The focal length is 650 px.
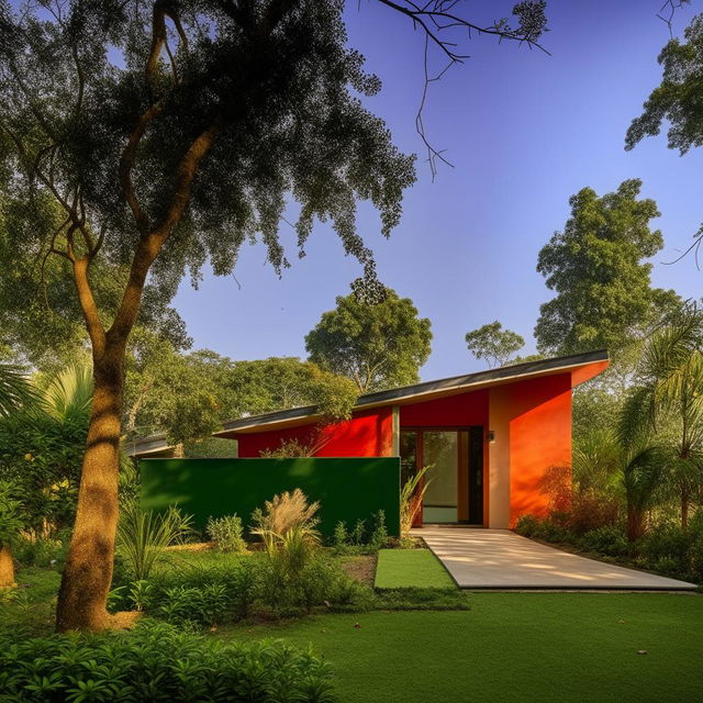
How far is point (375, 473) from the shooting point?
1138 centimetres

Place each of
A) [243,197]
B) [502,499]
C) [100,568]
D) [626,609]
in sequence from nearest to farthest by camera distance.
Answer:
[100,568]
[626,609]
[243,197]
[502,499]

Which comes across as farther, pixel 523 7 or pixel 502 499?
pixel 502 499

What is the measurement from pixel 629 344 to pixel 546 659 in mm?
24369

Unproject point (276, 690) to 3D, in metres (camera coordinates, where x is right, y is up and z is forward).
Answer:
(-0.35, -1.58, 3.04)

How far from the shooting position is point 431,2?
476 centimetres

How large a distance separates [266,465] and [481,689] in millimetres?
7722

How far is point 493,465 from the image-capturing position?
1430 cm

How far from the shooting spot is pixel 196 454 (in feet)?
105

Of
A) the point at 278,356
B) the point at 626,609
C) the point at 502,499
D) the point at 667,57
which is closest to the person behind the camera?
the point at 626,609

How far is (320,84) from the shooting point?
6.91 meters

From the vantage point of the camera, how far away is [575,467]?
44.8 feet

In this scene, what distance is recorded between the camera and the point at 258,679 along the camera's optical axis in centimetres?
309

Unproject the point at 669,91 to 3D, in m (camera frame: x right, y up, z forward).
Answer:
(5.61, 4.58, 11.47)

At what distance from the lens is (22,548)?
9.06 metres

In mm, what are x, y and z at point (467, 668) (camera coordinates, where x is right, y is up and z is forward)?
(818, -2237, 4594)

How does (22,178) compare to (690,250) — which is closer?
(690,250)

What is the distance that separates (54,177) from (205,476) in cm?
580

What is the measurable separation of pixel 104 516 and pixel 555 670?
356 centimetres

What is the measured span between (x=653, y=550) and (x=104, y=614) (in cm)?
727

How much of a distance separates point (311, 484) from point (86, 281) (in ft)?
21.0

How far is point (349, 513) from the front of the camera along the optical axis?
445 inches

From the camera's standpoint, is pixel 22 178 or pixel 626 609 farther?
pixel 22 178
